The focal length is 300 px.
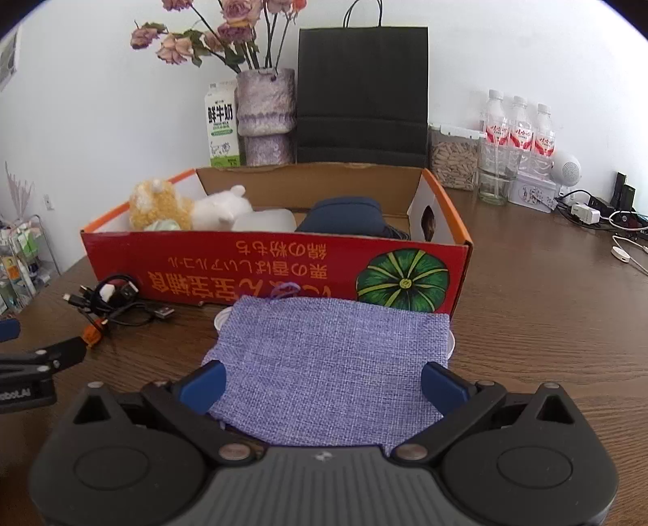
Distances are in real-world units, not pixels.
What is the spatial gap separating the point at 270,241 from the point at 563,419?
0.570 ft

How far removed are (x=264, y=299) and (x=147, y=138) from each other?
0.867 m

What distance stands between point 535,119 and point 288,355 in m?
0.709

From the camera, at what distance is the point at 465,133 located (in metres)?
0.465

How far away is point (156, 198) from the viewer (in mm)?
241

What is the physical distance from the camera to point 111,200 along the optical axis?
34.87 inches

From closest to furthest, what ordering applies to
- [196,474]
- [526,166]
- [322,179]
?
[196,474], [322,179], [526,166]

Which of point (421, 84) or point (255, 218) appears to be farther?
point (421, 84)

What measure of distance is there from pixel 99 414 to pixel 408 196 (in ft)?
1.274

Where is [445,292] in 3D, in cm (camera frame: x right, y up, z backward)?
(7.8, 0.0, -18.4)

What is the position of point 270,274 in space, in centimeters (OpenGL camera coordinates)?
(-3.7, 1.2, -20.0)

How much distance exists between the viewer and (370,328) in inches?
6.99

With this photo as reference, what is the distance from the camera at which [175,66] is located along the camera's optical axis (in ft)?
1.899

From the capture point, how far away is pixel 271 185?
39.7cm

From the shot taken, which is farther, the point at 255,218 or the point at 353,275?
the point at 255,218

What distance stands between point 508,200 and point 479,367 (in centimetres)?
46.9

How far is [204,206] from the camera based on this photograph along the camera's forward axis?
0.951 ft

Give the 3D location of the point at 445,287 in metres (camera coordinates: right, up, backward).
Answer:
(0.077, 0.003, -0.182)

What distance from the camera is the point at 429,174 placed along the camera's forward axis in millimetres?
316

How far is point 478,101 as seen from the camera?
503 millimetres

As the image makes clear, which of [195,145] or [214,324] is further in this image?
[195,145]

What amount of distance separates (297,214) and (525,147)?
0.521 meters

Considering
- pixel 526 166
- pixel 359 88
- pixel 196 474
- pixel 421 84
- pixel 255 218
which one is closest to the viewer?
pixel 196 474
